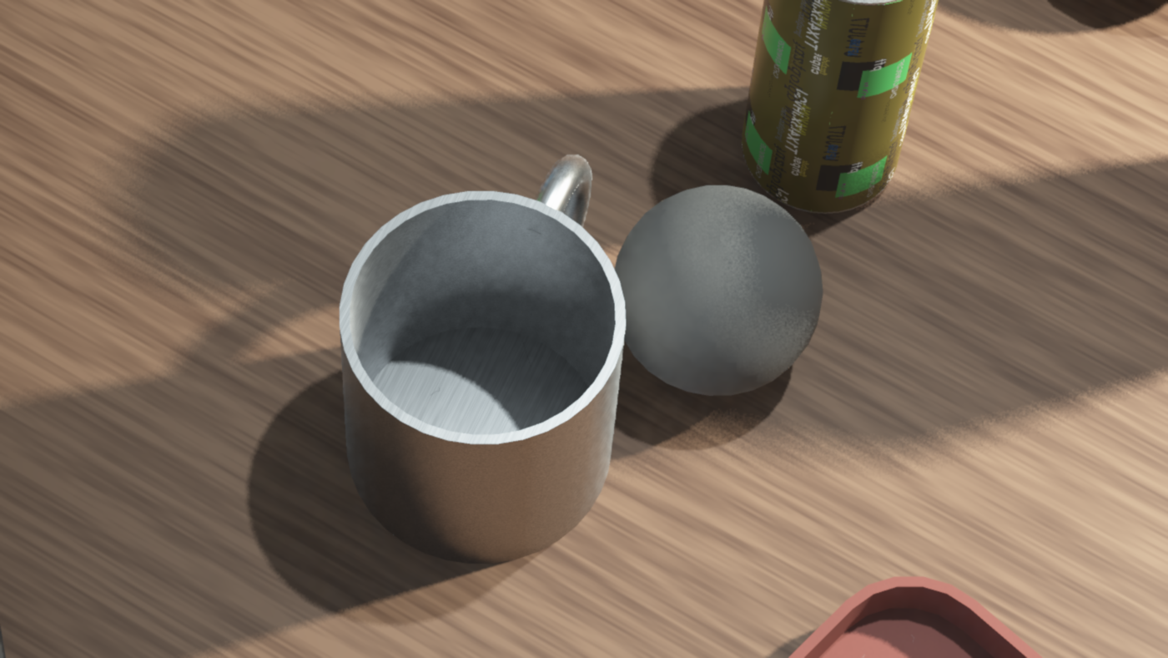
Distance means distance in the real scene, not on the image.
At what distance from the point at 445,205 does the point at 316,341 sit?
9.5 centimetres

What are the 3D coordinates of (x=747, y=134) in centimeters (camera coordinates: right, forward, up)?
(5.4, 106.4, 6.4)

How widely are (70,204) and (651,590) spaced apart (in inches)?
9.19

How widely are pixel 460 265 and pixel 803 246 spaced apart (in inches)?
4.22

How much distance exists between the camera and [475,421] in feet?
3.369

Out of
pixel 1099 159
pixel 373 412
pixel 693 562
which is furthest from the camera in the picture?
pixel 1099 159

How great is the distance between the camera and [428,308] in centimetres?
102.3

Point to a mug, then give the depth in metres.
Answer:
[483, 360], 1.037 metres

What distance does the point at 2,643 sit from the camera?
0.987 metres

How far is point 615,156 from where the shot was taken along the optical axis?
1.079m

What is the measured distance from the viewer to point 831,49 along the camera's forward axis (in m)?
0.981

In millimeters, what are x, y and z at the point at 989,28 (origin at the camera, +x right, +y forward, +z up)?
(140, 1109, 103)

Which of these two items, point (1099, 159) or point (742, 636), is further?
point (1099, 159)

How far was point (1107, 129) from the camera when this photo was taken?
109.2 centimetres

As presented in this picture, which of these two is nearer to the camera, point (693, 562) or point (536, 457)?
point (536, 457)

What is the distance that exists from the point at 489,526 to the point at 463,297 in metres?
0.082

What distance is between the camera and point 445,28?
3.609 ft

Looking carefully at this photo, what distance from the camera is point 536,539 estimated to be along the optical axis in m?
1.002
